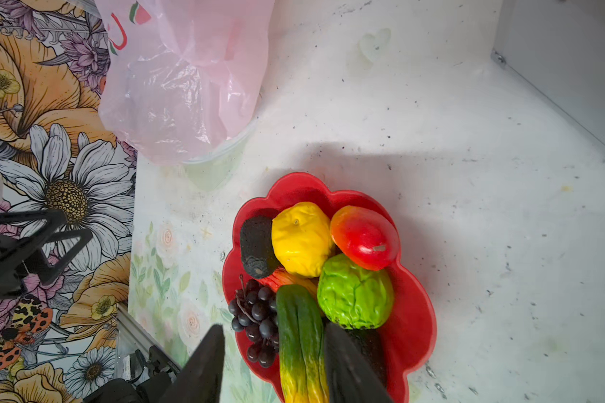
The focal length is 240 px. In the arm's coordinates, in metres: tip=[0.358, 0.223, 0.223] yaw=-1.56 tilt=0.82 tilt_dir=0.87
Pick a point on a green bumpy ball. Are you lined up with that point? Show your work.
Green bumpy ball: pixel (354, 292)
Where the gripper would land if lowered straight down: (375, 268)
Error right in the picture ≈ -0.021 m
Error up in the picture ≈ -0.025 m
Picture right, in the arm's axes = (cos(yaw), sin(yaw)) = (cos(-1.56), sin(-1.56)) = (0.011, -1.000)
Picture up, in the arm's axes = (-sin(yaw), cos(yaw)) = (1.000, 0.011)
Move = error right · picture right + error up · picture up = -0.021 · (0.011, -1.000) + (-0.025) · (1.000, 0.011) = (-0.025, 0.021) m
New position = tip + move = (0.358, 0.223) + (-0.025, 0.021) = (0.333, 0.244) m
Length of the move = √((-0.025)² + 0.021²) = 0.033 m
Lined up (within 0.02 m)? 0.033 ≥ 0.02, so no
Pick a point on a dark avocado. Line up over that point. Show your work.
Dark avocado: pixel (256, 246)
Where the gripper would land if lowered straight down: (375, 268)
Error right in the picture ≈ -0.127 m
Error up in the picture ≈ 0.005 m
Picture right, in the arm's axes = (cos(yaw), sin(yaw)) = (cos(-1.56), sin(-1.56)) = (0.011, -1.000)
Picture up, in the arm's axes = (-sin(yaw), cos(yaw)) = (1.000, 0.011)
Move = error right · picture right + error up · picture up = -0.127 · (0.011, -1.000) + 0.005 · (1.000, 0.011) = (0.004, 0.127) m
New position = tip + move = (0.358, 0.223) + (0.004, 0.127) = (0.362, 0.350) m
Length of the move = √(0.004² + 0.127²) = 0.127 m
Lined up before moving (within 0.02 m)? 0.127 ≥ 0.02, so no
